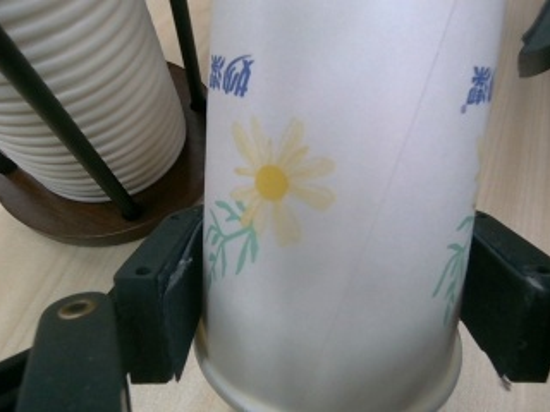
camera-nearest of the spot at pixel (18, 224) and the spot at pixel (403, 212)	spot at pixel (403, 212)
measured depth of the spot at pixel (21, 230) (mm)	171
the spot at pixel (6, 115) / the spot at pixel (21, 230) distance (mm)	74
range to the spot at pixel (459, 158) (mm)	53
